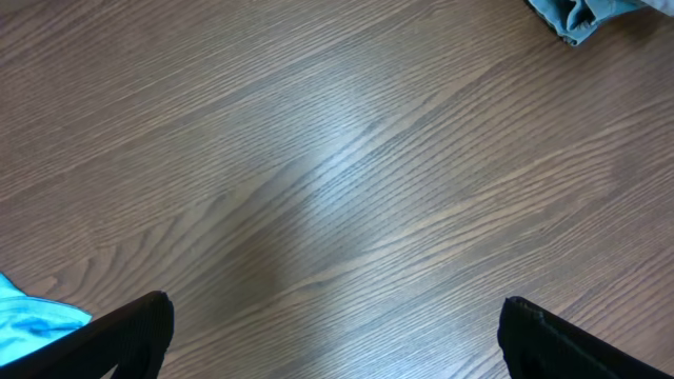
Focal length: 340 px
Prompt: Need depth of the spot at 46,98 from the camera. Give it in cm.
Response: approximately 34.4 centimetres

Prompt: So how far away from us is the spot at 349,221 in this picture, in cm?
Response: approximately 37.0 centimetres

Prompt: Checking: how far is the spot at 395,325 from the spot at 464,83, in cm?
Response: approximately 28.0 centimetres

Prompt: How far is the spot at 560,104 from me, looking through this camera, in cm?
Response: approximately 39.3 centimetres

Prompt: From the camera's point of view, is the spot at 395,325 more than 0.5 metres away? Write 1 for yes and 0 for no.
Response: 0

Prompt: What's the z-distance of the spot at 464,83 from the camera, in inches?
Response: approximately 15.1 inches

